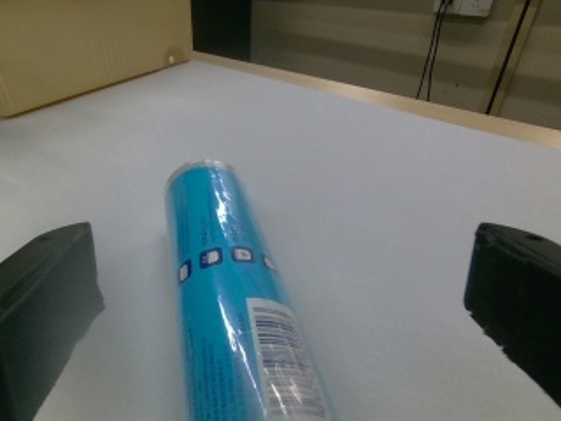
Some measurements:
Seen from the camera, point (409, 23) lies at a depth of 135 centimeters.
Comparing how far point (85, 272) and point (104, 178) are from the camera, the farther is point (104, 178).
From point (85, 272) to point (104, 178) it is 30 centimeters.
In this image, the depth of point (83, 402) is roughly 18 centimeters.
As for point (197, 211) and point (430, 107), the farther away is point (430, 107).
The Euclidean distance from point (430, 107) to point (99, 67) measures 45 centimeters.
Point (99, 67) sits 52 centimeters from the camera.
